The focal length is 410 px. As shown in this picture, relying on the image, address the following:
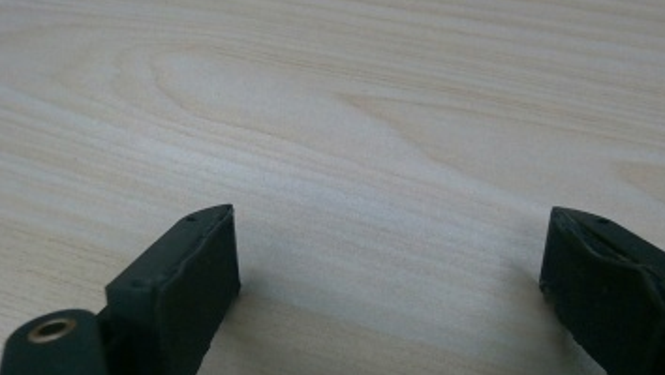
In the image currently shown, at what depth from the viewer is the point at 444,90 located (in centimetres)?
13.9

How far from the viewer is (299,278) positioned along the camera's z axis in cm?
10.8

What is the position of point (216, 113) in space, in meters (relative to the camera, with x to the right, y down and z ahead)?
(-0.038, -0.025, 0.139)

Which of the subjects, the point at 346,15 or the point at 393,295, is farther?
the point at 346,15

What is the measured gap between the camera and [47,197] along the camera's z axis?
0.412 ft

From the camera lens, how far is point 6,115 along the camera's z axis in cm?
14.4

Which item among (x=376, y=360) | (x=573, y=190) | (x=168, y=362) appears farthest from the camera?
(x=573, y=190)

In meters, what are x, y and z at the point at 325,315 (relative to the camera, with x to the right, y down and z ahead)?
(-0.002, 0.033, 0.103)

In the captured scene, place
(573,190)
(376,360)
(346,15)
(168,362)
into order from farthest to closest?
(346,15), (573,190), (376,360), (168,362)

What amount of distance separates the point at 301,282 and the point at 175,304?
0.151ft

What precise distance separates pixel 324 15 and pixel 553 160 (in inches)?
3.92

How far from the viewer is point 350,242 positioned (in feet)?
0.369

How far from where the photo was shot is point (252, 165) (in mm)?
127

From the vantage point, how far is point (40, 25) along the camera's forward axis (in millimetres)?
167

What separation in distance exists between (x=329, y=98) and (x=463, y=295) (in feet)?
0.252

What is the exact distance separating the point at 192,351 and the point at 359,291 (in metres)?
0.047

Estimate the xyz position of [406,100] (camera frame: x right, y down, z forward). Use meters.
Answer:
(0.025, -0.029, 0.138)

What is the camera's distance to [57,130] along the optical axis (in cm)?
13.9

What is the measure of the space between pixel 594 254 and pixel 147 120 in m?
0.133

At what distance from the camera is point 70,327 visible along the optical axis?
0.060 meters

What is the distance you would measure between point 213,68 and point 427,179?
8.6cm

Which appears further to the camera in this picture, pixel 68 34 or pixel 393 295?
pixel 68 34

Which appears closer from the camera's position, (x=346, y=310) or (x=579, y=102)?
(x=346, y=310)
